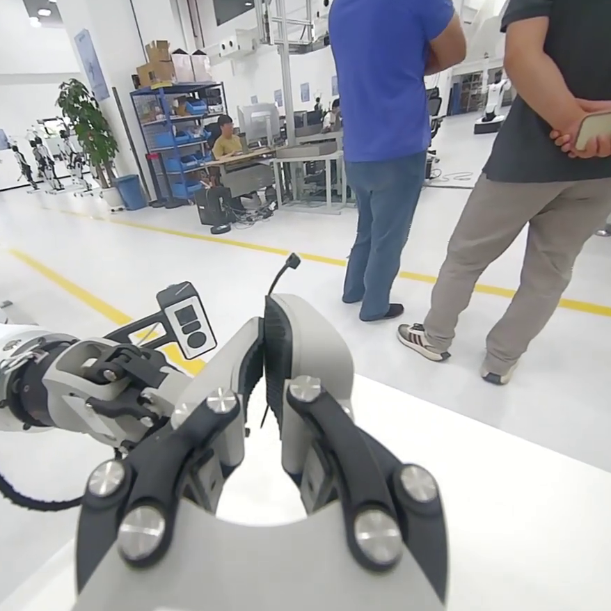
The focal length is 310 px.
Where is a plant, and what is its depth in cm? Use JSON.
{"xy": [76, 101], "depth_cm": 450.1}
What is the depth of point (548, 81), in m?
0.768
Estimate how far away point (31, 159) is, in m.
5.862
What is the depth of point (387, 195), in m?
1.360
